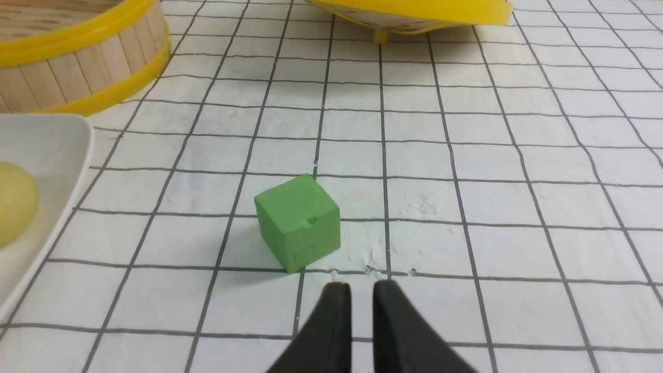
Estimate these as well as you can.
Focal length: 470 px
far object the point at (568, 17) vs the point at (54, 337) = the point at (568, 17)
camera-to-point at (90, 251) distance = 27.5 centimetres
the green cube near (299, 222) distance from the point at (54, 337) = 13.5 centimetres
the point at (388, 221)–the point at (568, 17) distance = 37.5 centimetres
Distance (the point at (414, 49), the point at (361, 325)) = 30.3 centimetres
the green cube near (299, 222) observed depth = 24.4 centimetres
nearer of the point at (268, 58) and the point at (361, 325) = the point at (361, 325)
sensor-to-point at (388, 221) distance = 29.3 centimetres
